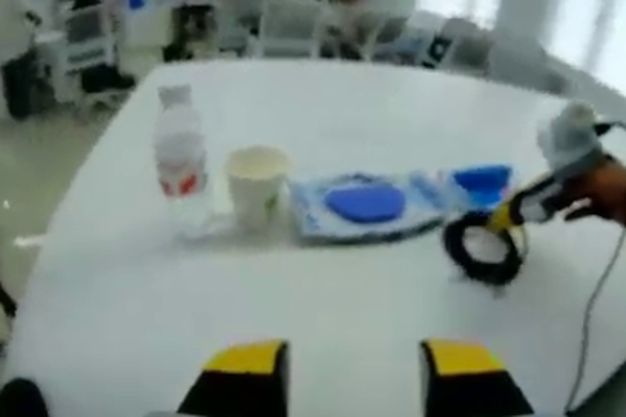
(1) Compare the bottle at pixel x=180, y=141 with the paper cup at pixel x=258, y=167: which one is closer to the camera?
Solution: bottle
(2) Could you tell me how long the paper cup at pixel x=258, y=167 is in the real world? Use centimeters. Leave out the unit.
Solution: 9.6
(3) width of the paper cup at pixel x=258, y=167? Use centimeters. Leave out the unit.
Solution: 5.3
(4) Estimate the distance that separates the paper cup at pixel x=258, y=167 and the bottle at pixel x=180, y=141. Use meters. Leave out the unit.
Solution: 0.095
